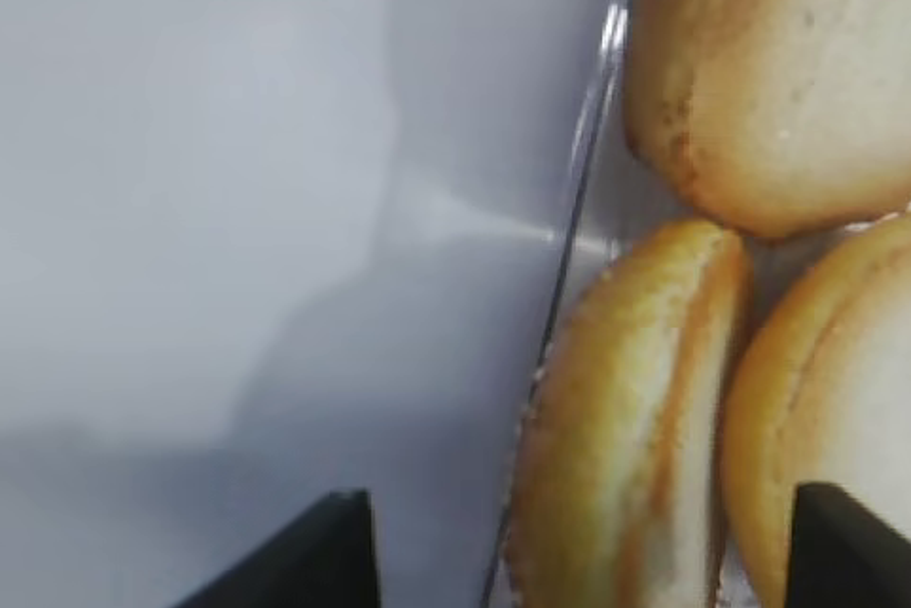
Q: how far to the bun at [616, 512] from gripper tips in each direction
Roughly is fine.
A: 0 cm to the right, 1 cm up, 1 cm forward
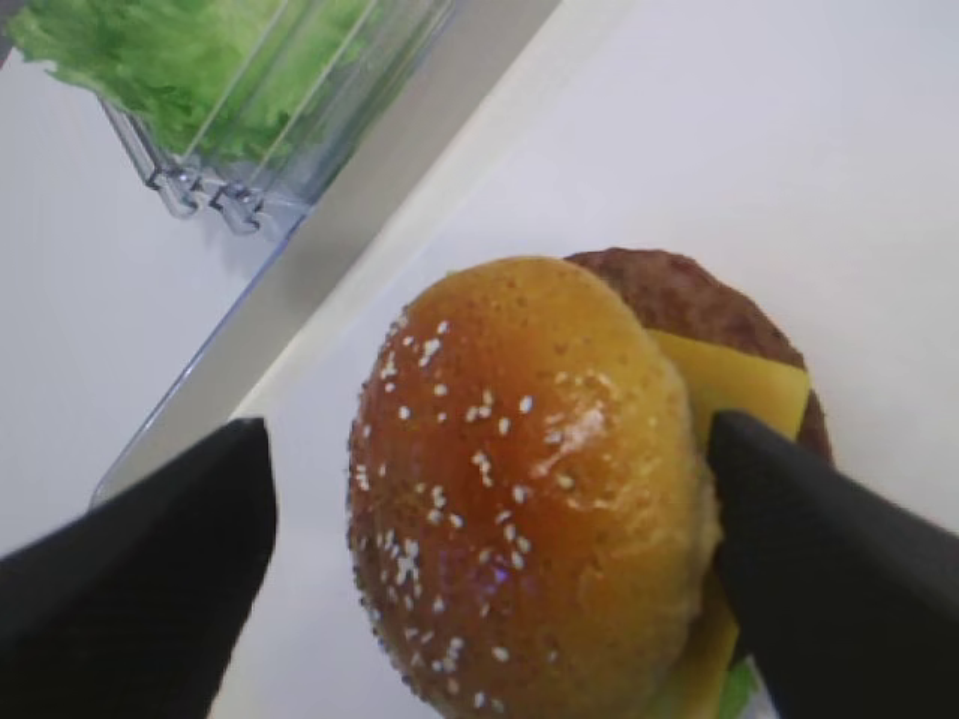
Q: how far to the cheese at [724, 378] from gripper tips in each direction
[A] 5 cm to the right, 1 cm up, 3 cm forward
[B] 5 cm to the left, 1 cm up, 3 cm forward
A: [A] 5 cm to the right, 1 cm up, 3 cm forward
